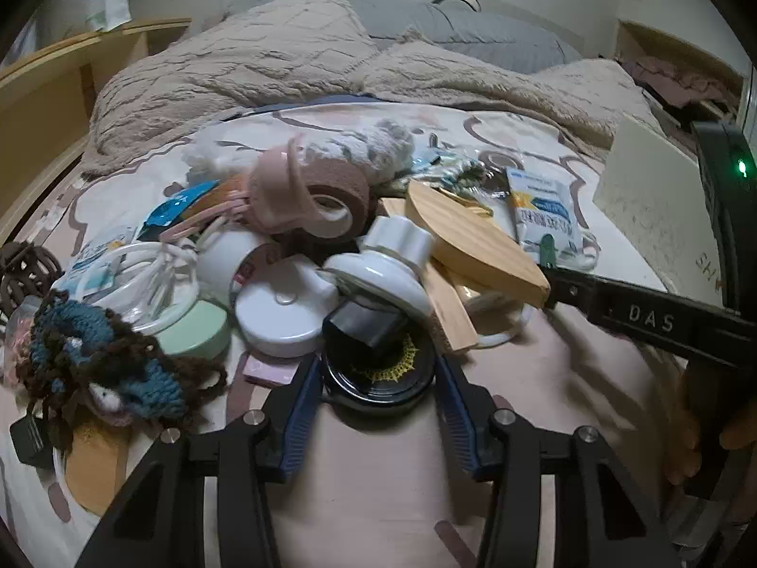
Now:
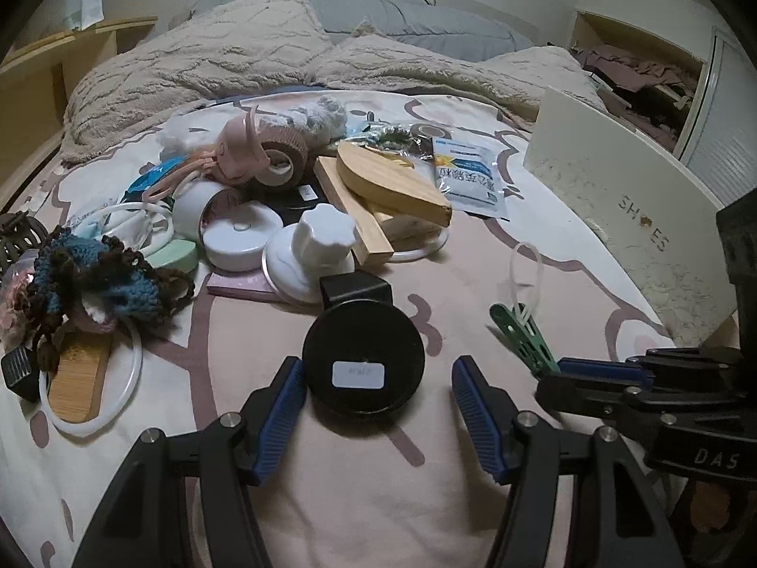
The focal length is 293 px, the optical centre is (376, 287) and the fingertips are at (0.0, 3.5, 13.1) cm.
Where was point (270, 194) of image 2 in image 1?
[322, 246]
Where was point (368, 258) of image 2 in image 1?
[450, 354]
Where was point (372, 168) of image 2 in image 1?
[453, 225]
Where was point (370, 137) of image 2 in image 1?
[446, 177]
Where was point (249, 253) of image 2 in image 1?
[295, 342]
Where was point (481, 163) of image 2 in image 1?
[560, 203]
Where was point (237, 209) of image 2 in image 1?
[280, 267]
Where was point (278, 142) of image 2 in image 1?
[331, 186]
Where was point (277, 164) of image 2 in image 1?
[329, 206]
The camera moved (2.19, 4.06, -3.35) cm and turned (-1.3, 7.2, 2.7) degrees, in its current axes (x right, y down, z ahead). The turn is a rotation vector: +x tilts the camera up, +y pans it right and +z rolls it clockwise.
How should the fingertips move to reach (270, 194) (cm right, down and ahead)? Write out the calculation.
In image 1: (322, 246)
Lens distortion: too large to triangulate
Depth by eye ≈ 19.0 cm
Right of the camera ≈ -7.5 cm
Down from the camera ≈ -6.6 cm
From the fingertips = (right, down, depth) - fingertips = (-7.5, -6.6, 19.0) - (0.0, 3.5, 13.1) = (-7.5, -10.1, 5.9) cm
Is that point where the fingertips would close? no
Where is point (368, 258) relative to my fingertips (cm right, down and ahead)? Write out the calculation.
In image 1: (450, 354)
Lens distortion: small
Corrected for the turn = (450, 354) rotated by (1.3, -7.2, -2.7) degrees = (414, 343)
Shift in y = 343 - 258 = 85 px
Pixels from centre = 343 - 287 = 56 px
Depth = (focal length · move down - pixels from centre · move ahead) / shift = (293 · 4.06 - 56 · (-3.35)) / 85 = (1189.58 - (-187.6)) / 85 = 1377.18 / 85 = 16.2 cm
Right of the camera = (x - centre x) · depth / focal length = (368 - 376) · 16.2 / 293 = -0.4 cm
Down from the camera = (y - centre y) · depth / focal length = (258 - 287) · 16.2 / 293 = -1.6 cm
From the fingertips = (right, down, depth) - fingertips = (-0.4, -1.6, 16.2) - (0.0, 3.5, 13.1) = (-0.4, -5.1, 3.1) cm
Is that point where the fingertips would close? no
